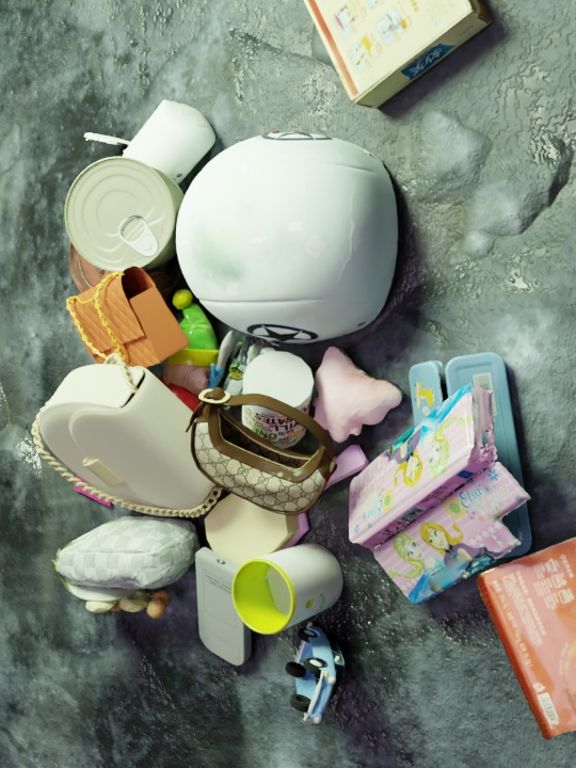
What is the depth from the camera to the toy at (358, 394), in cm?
106.7
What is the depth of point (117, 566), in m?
1.170
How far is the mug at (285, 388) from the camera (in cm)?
109.1
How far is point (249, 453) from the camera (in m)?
1.011
